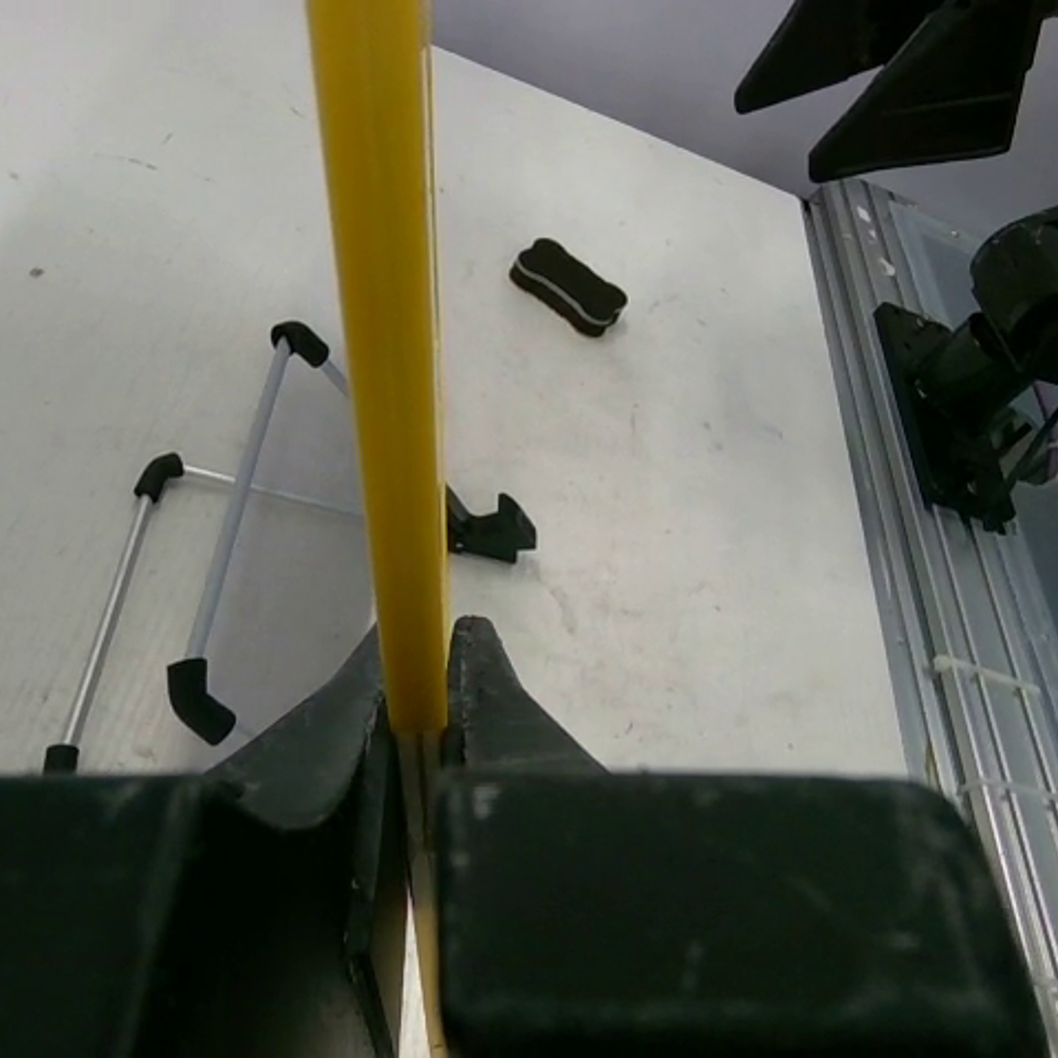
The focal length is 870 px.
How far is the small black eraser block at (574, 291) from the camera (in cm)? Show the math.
Physical size ≈ 7.1 cm
Edges: (523, 253), (613, 320)
Size in the image = √((613 - 523)² + (320 - 253)²) = 112 px
Depth = focal length · physical size / size in the image = 870 · 7.1 / 112 = 55.2 cm
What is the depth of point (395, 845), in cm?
9.6
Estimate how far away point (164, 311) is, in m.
0.435
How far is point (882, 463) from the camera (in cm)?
57.5
